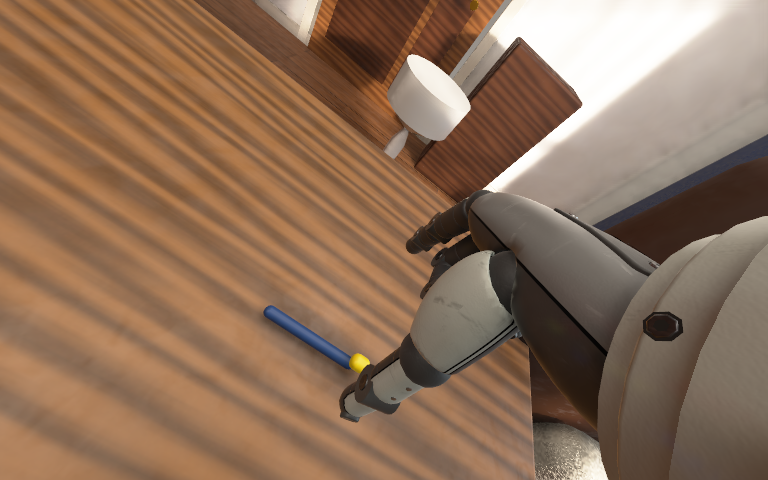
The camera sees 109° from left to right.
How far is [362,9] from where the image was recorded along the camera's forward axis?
2091 millimetres

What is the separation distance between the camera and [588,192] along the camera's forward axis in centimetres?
247.1

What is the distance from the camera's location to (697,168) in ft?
6.90

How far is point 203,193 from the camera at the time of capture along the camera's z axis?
39.5 cm

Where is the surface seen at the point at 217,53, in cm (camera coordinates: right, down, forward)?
(-34.2, -38.3, 56.3)

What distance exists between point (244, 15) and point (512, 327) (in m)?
2.97

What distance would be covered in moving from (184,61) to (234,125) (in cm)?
16.1

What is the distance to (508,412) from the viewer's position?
0.48m

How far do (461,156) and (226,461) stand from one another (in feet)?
7.08

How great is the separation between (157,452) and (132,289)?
0.532 ft

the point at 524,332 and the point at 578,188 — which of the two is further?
the point at 578,188

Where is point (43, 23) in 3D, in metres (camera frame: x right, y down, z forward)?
(-0.497, -0.316, 0.401)

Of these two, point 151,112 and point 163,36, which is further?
point 163,36

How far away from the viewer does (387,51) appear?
2217 mm

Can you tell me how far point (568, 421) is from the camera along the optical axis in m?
0.76

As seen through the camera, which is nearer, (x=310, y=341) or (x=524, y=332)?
(x=524, y=332)

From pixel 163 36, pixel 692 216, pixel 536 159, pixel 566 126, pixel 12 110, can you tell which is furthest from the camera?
pixel 536 159

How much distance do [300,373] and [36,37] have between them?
0.59 metres

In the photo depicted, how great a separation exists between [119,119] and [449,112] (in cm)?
133.8

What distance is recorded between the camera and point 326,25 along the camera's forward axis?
2.26 metres

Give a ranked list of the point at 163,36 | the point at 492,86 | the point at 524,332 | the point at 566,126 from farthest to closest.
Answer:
the point at 566,126 > the point at 492,86 > the point at 163,36 > the point at 524,332

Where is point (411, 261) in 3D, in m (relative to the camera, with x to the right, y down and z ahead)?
(0.055, 0.043, 0.546)

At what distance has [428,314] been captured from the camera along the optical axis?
0.269 feet
